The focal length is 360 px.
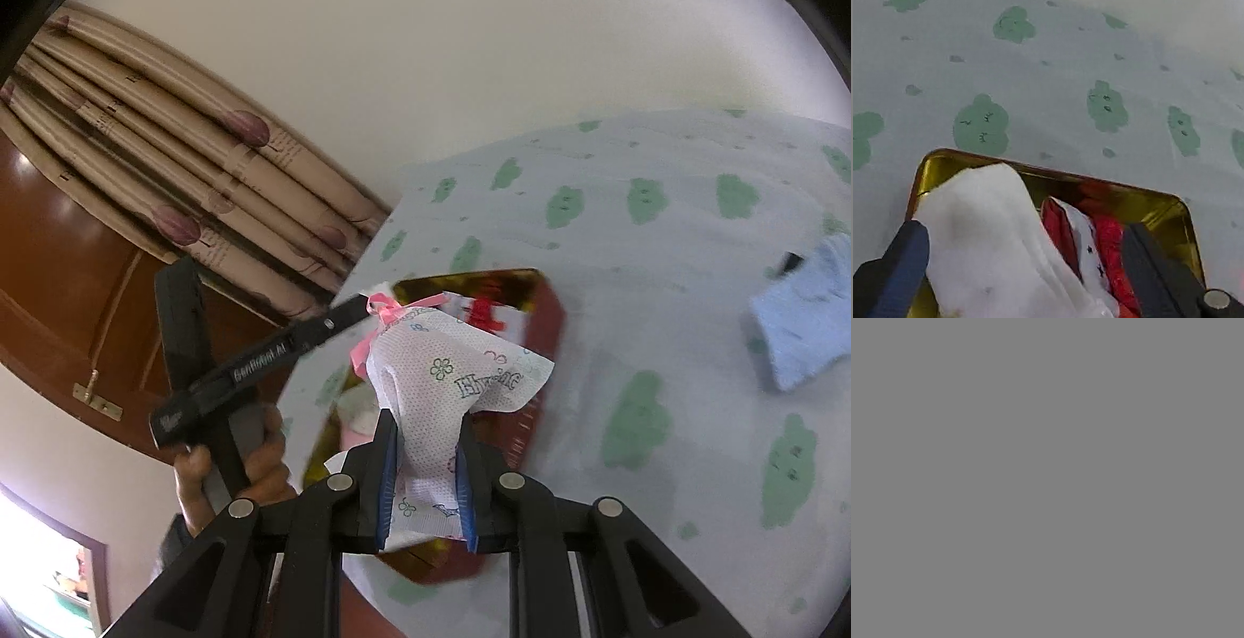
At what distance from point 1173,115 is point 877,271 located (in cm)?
35.3

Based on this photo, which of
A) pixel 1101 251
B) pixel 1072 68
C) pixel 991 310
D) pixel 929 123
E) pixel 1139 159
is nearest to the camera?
pixel 991 310

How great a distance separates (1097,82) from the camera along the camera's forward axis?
362mm

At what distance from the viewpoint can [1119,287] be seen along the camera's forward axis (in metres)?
0.192

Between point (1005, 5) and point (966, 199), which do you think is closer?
point (966, 199)

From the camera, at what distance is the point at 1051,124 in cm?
30.7

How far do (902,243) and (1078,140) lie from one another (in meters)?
0.228

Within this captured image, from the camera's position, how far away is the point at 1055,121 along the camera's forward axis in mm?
311

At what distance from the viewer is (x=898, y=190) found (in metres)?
0.223

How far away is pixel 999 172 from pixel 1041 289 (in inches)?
2.09

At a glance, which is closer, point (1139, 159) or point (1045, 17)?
point (1139, 159)

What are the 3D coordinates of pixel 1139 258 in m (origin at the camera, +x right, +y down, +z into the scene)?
(0.027, 0.029, 0.100)

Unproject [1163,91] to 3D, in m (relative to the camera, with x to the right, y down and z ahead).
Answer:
(0.131, -0.075, 0.393)

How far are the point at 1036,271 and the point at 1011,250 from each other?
14mm

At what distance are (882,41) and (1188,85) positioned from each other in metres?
0.351

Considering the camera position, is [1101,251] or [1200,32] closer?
[1101,251]

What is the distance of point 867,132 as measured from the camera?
0.238 m

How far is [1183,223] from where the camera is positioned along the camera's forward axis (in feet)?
0.758

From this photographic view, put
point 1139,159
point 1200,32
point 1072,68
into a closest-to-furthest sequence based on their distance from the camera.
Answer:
point 1139,159, point 1072,68, point 1200,32

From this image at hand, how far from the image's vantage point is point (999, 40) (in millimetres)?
350

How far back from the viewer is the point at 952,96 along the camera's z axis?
28.8 cm

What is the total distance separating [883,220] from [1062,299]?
126mm

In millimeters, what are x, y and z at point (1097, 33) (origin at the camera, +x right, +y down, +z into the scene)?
(61, -149, 414)
